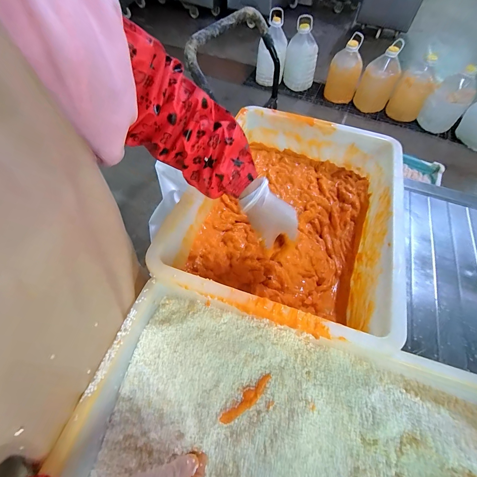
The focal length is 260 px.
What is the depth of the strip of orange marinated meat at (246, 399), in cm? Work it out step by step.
Edge pixels: (270, 374), (223, 424)
True size ≈ 9.8 cm
Size in the image = sqrt((270 - 223)^2 + (424 - 374)^2) = 69 px
Depth = focal length * true size / size in the image = 260 * 9.8 / 69 = 36.9 cm
